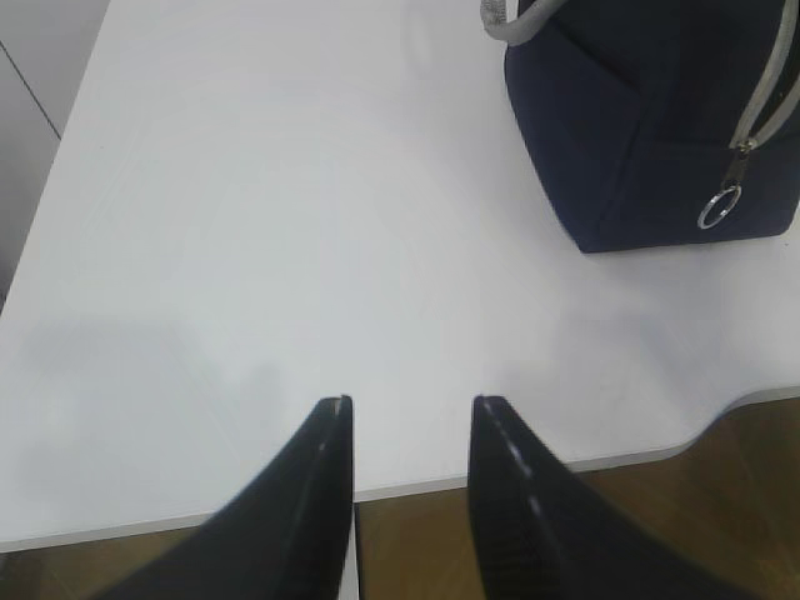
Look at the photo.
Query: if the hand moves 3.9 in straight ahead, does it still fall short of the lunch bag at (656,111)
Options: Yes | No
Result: Yes
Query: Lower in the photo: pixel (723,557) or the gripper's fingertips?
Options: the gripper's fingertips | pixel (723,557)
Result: pixel (723,557)
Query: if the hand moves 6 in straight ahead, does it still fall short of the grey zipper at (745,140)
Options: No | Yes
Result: Yes
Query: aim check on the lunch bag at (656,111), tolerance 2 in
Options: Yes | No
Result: No
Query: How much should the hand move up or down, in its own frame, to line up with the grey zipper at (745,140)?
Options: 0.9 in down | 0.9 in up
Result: 0.9 in up
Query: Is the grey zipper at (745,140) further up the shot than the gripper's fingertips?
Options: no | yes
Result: yes
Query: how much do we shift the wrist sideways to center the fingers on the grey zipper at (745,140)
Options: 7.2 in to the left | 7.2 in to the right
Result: 7.2 in to the right
